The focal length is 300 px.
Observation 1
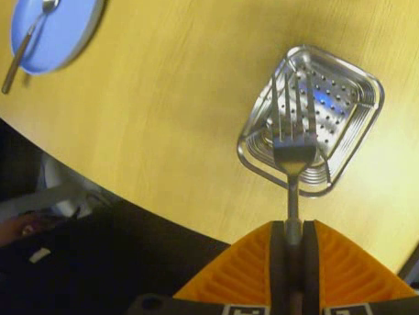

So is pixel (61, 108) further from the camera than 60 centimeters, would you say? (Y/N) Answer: N
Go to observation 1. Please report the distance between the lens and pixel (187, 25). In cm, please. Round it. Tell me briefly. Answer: About 30 centimeters.
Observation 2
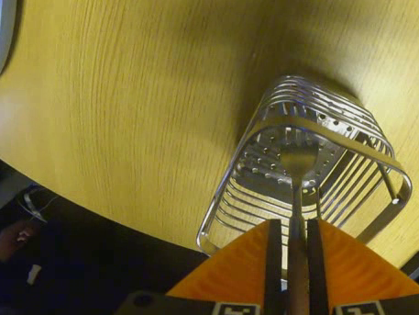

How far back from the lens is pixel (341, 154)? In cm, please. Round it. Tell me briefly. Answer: I'd say 20 centimeters.
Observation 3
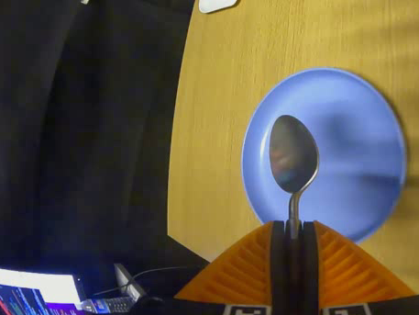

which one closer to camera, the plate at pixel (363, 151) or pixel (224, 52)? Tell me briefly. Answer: Going with the plate at pixel (363, 151).
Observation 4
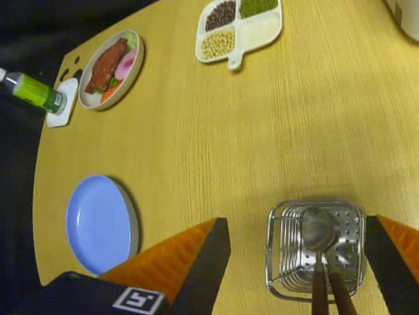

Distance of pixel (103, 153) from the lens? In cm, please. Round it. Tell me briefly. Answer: Somewhere near 57 centimeters.
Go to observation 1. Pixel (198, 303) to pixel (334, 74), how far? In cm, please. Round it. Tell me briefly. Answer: I get 25 centimeters.
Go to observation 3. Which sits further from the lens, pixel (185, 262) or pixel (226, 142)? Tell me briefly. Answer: Pixel (185, 262), it's more distant.
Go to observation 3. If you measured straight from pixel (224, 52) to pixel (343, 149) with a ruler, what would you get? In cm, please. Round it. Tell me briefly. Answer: Close to 30 centimeters.
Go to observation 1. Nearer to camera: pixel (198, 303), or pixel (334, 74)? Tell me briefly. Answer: I'd say pixel (198, 303).
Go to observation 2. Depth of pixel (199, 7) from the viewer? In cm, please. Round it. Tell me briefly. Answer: Roughly 18 centimeters from the viewpoint.
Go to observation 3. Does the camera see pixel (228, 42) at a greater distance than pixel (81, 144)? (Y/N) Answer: N
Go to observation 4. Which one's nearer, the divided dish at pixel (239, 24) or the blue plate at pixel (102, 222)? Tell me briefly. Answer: Pretty sure it's the divided dish.
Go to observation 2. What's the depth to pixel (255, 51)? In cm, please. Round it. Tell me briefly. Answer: Maybe 19 centimeters.
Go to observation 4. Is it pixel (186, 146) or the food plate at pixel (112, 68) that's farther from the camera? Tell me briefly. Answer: The farther one is the food plate at pixel (112, 68).
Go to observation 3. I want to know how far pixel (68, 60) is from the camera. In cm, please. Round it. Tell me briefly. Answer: 83 centimeters or so.
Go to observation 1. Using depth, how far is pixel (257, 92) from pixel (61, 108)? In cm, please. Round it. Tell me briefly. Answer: Estimated: 28 centimeters.
